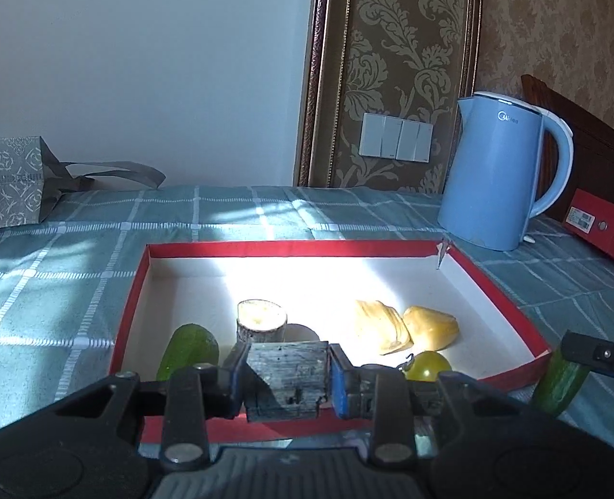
The real-world distance between the spot at pixel (528,262) and the spot at pixel (141,265) is approximately 51.6 cm.
Of the two, the spot at pixel (528,262) and the spot at pixel (98,282), the one nearest the camera is the spot at pixel (98,282).
The picture puts the spot at pixel (250,394) at a depth of 12.4 cm.
The camera is separated from the spot at pixel (287,424) by 17.2 cm.
The spot at pixel (282,227) lies at roughly 45.4 cm from the camera.
The picture puts the spot at pixel (141,265) at a depth of 27.2 cm.
Judging by eye, the spot at pixel (362,66) is 63.0 cm from the camera.
As the crow flies, the spot at pixel (287,424) to the spot at pixel (282,227) is 30.8 cm.
